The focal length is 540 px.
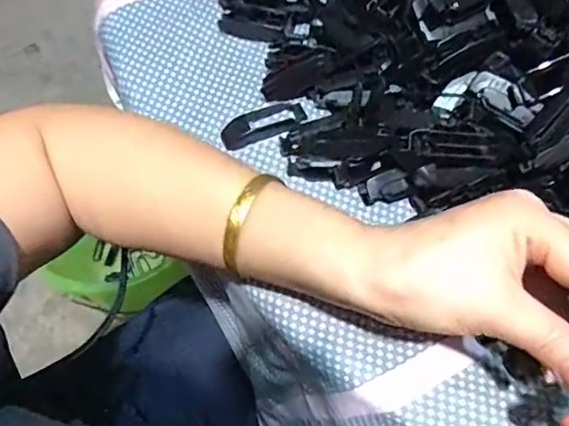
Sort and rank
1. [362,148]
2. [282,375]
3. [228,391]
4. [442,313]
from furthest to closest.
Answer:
[228,391] → [282,375] → [362,148] → [442,313]

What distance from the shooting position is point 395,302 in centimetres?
22.1

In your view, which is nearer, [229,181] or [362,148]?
[229,181]

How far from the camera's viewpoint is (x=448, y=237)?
0.725ft

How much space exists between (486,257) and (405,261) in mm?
31

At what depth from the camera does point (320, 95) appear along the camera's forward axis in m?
0.359

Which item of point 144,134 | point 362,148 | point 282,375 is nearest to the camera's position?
point 144,134

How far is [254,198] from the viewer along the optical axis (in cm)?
26.5

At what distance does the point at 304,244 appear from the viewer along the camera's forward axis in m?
0.248

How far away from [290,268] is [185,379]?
0.344 m

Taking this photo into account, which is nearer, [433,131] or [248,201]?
[248,201]

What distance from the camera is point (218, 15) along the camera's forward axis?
1.319 feet

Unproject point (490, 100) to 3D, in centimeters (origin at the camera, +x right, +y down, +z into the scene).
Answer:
(11.9, -6.4, 31.9)

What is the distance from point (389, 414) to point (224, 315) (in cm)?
25.4

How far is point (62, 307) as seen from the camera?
43.76 inches

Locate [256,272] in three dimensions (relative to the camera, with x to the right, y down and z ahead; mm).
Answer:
(-14, 31, 270)

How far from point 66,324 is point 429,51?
1.015 metres

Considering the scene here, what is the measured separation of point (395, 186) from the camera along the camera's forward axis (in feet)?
1.069

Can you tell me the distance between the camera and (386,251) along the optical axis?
0.226 meters

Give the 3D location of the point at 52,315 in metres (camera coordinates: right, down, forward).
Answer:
(-0.479, 0.214, 1.111)

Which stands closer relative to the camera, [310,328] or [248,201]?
[248,201]

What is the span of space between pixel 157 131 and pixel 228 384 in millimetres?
337

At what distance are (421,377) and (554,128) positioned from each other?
0.502 ft
